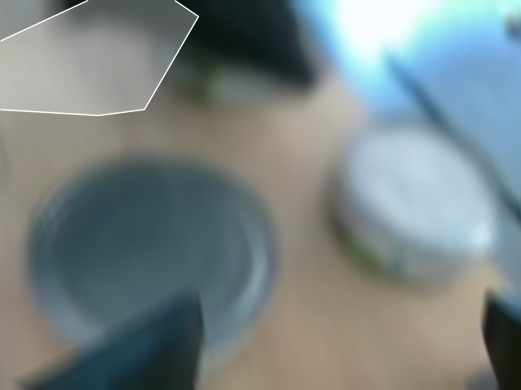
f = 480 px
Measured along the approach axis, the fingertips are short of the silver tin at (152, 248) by 0.064 metres.
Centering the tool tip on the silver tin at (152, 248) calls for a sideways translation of 0.066 metres to the left.
